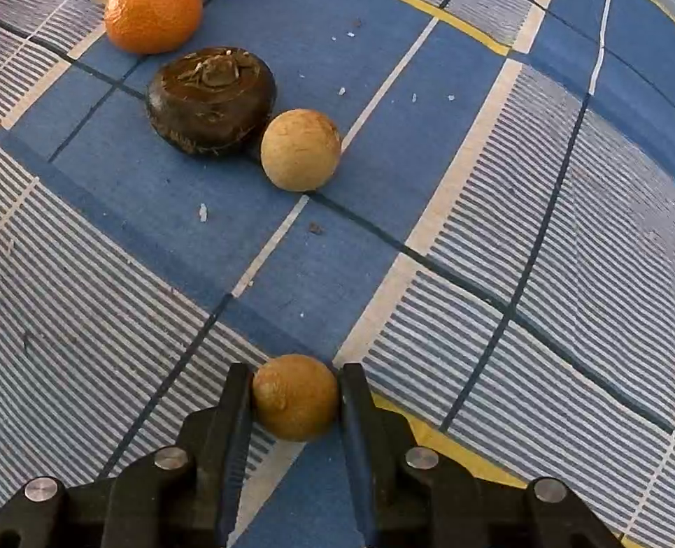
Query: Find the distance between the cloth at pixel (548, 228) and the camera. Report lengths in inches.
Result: 5.6
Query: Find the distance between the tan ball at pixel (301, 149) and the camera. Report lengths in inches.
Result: 4.9
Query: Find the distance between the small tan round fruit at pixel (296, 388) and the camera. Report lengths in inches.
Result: 4.3
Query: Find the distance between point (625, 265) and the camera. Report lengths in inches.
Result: 5.6
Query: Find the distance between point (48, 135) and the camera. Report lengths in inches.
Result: 5.5
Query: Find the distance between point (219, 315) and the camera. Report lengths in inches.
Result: 5.1
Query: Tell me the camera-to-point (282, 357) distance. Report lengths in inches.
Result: 4.6
